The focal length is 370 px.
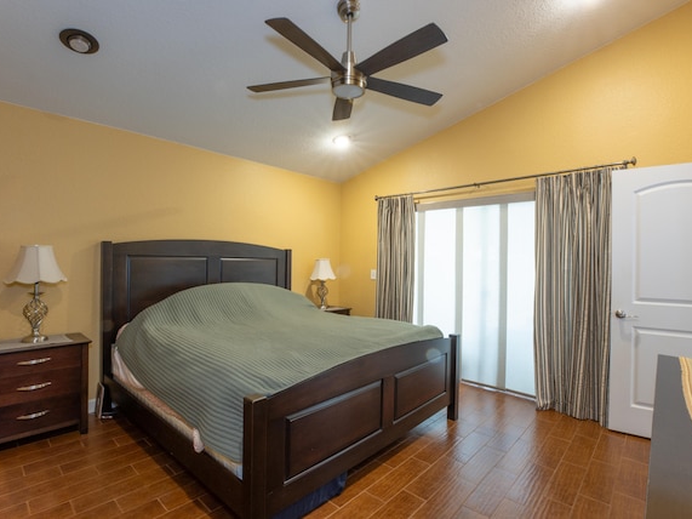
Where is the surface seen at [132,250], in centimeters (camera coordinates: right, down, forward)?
(-185, -8, 318)

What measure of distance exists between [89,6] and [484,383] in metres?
4.38

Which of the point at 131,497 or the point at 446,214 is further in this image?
the point at 446,214

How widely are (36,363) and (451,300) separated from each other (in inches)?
146

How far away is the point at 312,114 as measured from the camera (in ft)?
11.4

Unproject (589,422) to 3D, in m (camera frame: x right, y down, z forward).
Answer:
(1.99, 1.33, 3.05)

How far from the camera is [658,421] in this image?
2.92 feet

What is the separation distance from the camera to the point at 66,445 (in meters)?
2.55

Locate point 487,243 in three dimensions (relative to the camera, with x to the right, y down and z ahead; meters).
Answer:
(1.47, -0.17, 3.85)

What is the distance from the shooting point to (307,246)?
4790 millimetres

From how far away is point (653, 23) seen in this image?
2981mm

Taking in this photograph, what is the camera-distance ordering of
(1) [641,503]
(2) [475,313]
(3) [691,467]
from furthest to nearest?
(2) [475,313]
(1) [641,503]
(3) [691,467]

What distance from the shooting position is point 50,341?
8.58ft

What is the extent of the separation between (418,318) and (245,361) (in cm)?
287

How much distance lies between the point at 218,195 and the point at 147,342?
6.01ft

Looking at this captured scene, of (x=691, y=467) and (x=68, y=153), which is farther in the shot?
(x=68, y=153)

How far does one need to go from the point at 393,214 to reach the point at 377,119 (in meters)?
1.16

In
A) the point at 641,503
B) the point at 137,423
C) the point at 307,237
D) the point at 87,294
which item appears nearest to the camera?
the point at 641,503

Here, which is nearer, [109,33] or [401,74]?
[109,33]

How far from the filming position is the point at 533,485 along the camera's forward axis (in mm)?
2179

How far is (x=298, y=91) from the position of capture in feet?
10.3

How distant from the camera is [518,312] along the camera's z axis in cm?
366

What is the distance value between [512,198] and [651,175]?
1.08 metres
